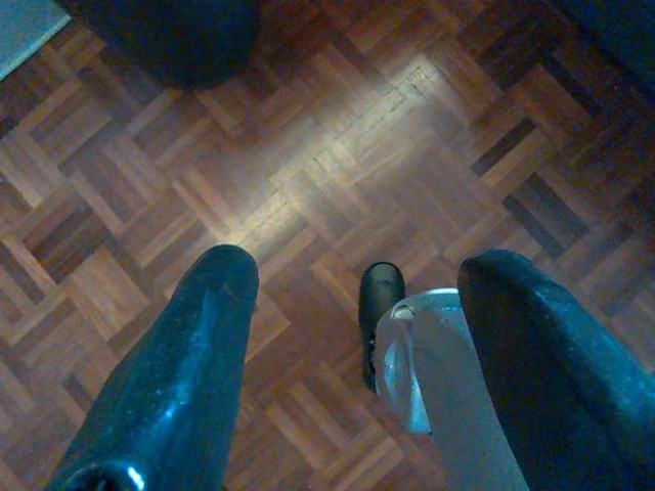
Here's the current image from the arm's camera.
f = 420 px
Camera-to-pixel (344, 76) range? No need to be exact. -> Depth: 659 mm.
What's the depth to pixel (399, 83)? No need to be exact. -> Its depth is about 656 mm.
the depth at pixel (265, 421)? No need to be exact. -> 636 mm or so.
please estimate depth for pixel (315, 18)
No need to be exact. -> It's roughly 664 mm from the lens.
Straight-line distance, pixel (565, 53) to pixel (202, 184)? No need to be exact. -> It's about 619 mm.
What's the camera depth reading for pixel (202, 184)? No need to be exact. -> Approximately 661 mm.
